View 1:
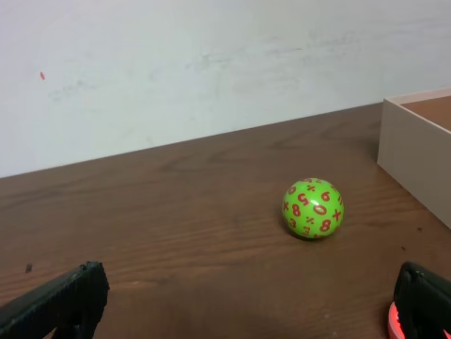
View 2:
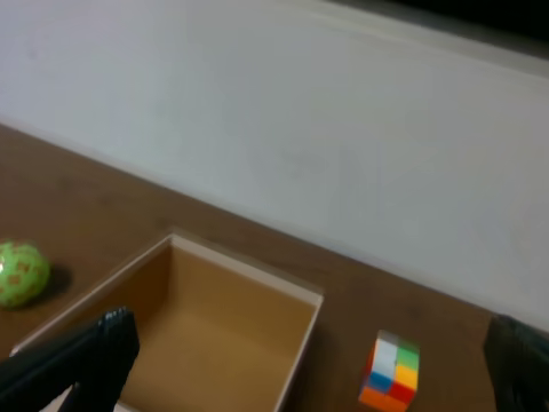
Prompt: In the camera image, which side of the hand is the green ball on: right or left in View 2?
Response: left

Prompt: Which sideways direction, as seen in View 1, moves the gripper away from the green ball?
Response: left

